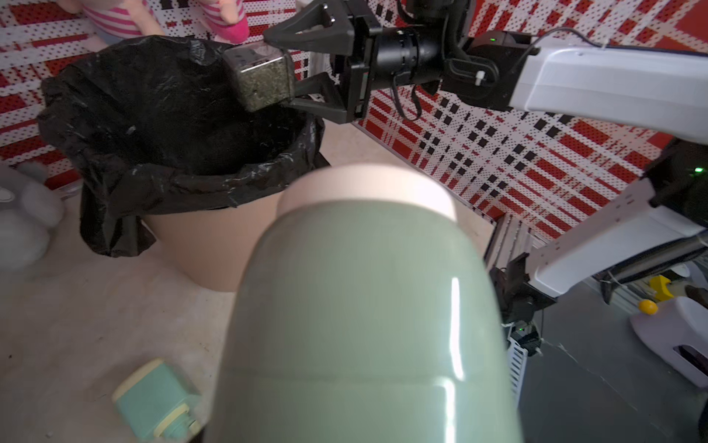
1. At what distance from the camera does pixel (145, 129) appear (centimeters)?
31.5
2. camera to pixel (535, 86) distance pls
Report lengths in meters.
0.255
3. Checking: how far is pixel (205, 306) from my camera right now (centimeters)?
41.2
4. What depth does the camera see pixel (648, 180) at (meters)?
0.290
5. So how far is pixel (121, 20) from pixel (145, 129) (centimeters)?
16.2
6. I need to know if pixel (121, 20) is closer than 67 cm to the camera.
Yes.
